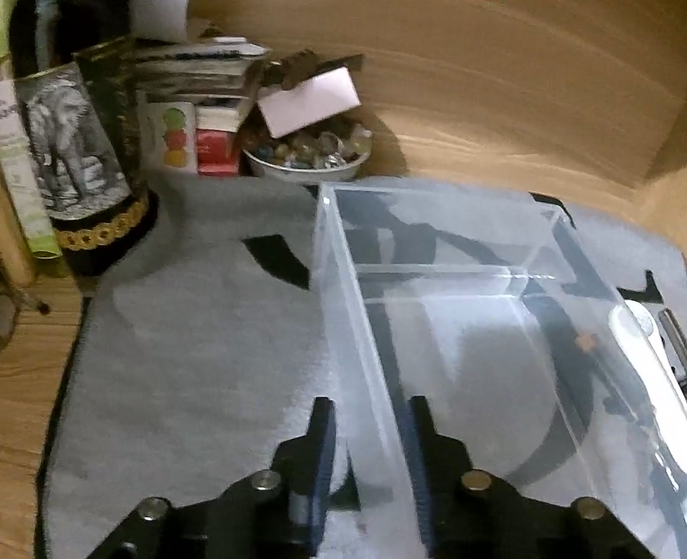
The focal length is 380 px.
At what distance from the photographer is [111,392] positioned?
0.169 metres

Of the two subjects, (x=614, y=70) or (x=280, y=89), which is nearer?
(x=280, y=89)

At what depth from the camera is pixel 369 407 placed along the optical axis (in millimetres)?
120

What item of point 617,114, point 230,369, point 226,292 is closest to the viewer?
point 230,369

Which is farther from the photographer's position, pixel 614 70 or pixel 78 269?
pixel 614 70

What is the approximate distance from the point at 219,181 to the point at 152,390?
15.2 cm

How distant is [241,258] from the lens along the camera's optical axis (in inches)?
9.68

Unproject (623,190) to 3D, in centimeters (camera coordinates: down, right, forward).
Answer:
(-14.0, 39.8, 42.2)

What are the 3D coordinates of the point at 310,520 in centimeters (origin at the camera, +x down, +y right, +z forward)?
(4.9, -0.8, 6.6)

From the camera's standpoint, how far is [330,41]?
0.295 metres

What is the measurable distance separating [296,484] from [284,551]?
0.057 ft

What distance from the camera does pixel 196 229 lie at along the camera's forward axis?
25.4cm

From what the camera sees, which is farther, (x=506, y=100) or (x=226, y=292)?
(x=506, y=100)

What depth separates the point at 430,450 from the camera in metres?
0.086

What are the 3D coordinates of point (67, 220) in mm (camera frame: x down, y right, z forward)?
(-37, -155, 167)

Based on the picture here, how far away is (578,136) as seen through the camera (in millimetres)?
369

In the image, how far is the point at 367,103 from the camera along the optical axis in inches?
13.50

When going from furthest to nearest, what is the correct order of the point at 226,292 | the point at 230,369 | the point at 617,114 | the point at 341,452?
the point at 617,114 → the point at 226,292 → the point at 230,369 → the point at 341,452

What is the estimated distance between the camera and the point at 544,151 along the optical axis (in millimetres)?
386

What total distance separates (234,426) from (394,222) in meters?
0.142

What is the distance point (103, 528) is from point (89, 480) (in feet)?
0.084

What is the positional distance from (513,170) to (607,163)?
0.484 feet

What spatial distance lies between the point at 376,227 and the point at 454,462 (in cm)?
15.5
